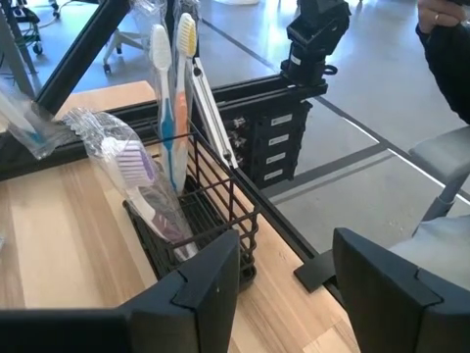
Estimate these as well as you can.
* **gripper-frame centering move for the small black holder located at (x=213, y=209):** 6.3 centimeters left and 9.5 centimeters down.
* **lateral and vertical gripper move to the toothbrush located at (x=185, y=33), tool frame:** 6.9 centimeters left and 7.8 centimeters up.
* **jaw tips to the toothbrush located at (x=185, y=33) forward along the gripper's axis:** 17.3 centimeters.
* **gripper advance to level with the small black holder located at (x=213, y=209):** 22.2 centimeters.
